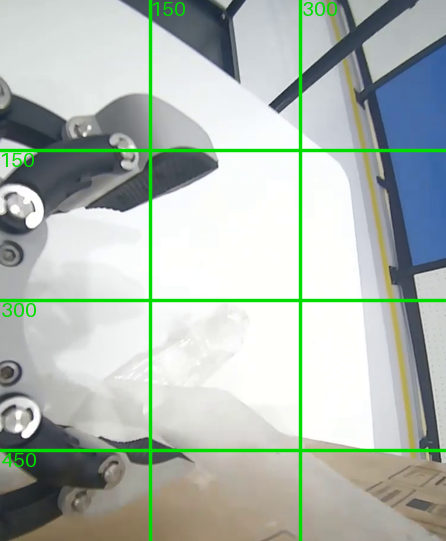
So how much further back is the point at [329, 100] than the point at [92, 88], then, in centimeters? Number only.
190.1
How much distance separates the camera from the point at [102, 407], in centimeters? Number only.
15.3
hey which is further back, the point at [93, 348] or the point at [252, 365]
point at [252, 365]
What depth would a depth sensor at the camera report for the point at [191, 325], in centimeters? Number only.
20.9
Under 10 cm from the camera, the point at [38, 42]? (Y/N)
N
